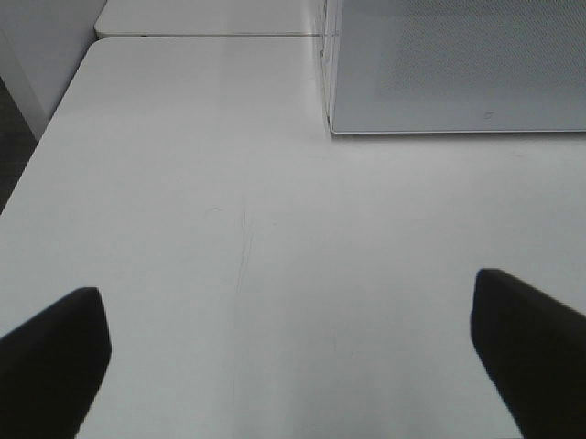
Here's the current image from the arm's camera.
Q1. between the surface at [236, 114] and the surface at [196, 393] which is further from camera
A1. the surface at [236, 114]

Q2. Range to the surface at [153, 50]?
A2. 26.7 in

Q3. Less than 9 in from the camera: is that where the surface at [550, 39] is?
A3. nope

Q4. the surface at [404, 19] or the surface at [575, 133] nearer to camera
A4. the surface at [404, 19]

Q5. Depth to the surface at [306, 194], please.
A5. 19.2 in

Q6. Estimate how far the surface at [404, 19] lies from the surface at [196, 393] in the physical scene.
A6. 14.7 in

Q7. Any idea how far the surface at [306, 194] is from the surface at [550, 39]?
A7. 11.2 in

